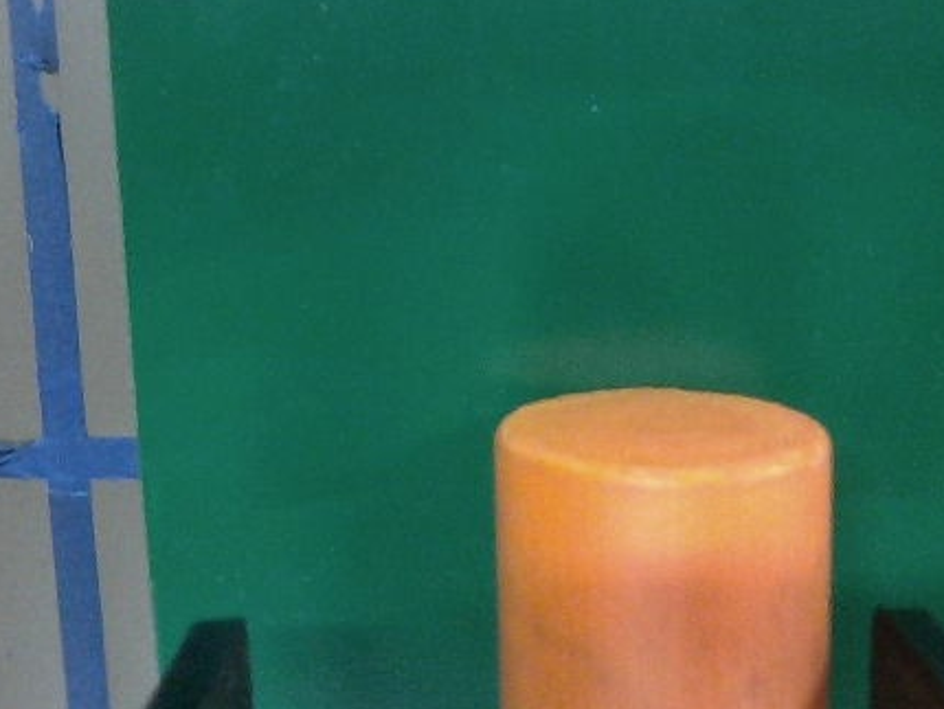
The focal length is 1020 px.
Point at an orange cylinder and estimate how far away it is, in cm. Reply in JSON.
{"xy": [661, 512], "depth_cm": 12.8}
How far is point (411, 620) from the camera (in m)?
0.166
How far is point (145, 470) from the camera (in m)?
0.162
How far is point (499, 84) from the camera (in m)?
0.154
